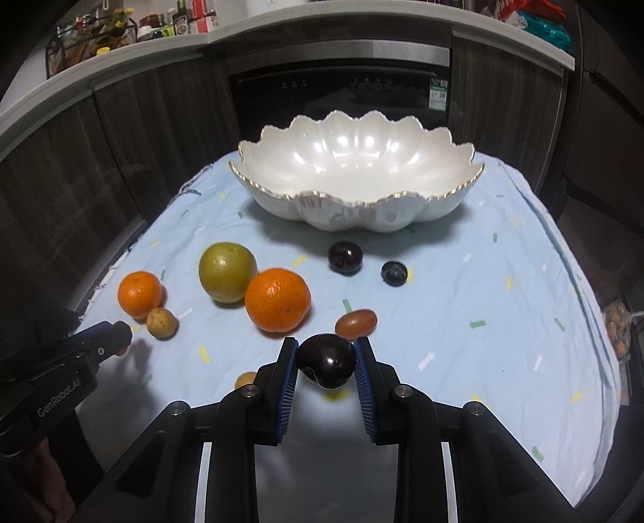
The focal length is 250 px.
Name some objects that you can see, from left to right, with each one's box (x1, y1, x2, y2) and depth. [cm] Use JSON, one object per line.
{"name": "orange fruit", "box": [118, 271, 163, 320], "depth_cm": 16.6}
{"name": "green round fruit", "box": [198, 242, 258, 303], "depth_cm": 16.4}
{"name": "black oven", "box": [227, 40, 450, 141], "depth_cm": 42.1}
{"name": "white scalloped bowl", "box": [229, 111, 484, 233], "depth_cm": 31.0}
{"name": "small brown longan", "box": [234, 372, 257, 389], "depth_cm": 12.8}
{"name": "orange fruit", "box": [245, 268, 311, 333], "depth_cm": 14.8}

